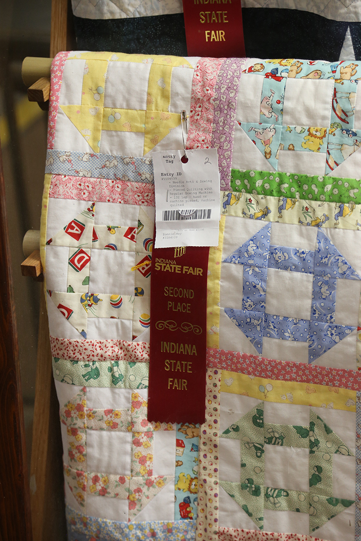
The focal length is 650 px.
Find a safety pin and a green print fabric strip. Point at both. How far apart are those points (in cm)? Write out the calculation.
Safety pin: at (184, 144), depth ≈ 56.4 cm
Green print fabric strip: at (101, 373), depth ≈ 59.7 cm
Offset across the image ≈ 21.8 cm
Depth offset = 59.7 - 56.4 = 3.3 cm
Total distance = √(offset across the image² + depth offset²) = √(21.8² + 3.3²) = 22.0 cm
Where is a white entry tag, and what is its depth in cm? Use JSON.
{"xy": [187, 198], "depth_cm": 56.8}
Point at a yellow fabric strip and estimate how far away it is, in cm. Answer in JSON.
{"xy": [214, 290], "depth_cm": 57.5}
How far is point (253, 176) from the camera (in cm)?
56.0
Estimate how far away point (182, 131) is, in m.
0.567
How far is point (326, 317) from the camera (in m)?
0.554
